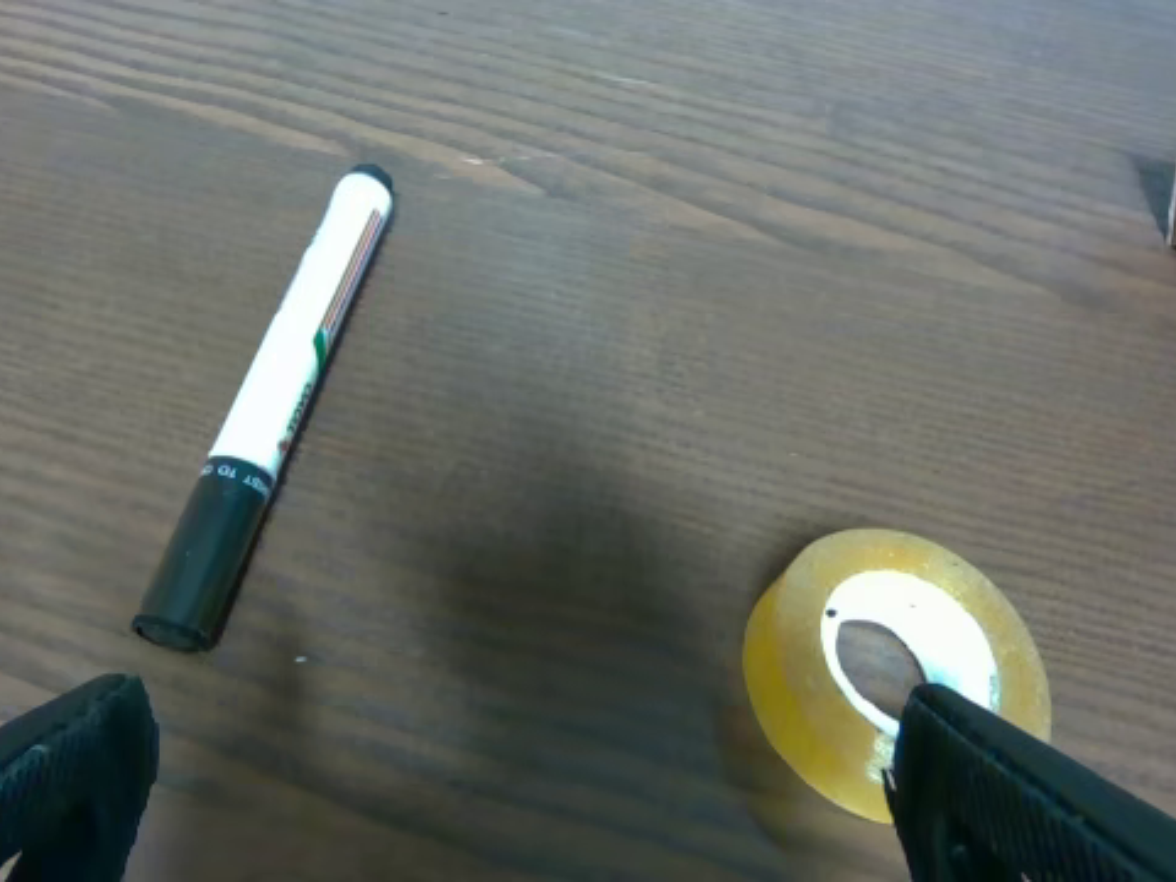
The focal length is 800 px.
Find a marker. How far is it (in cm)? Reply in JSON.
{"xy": [187, 601], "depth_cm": 15.7}
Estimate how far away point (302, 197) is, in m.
0.235
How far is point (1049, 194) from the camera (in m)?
0.270
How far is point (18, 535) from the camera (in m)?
0.171
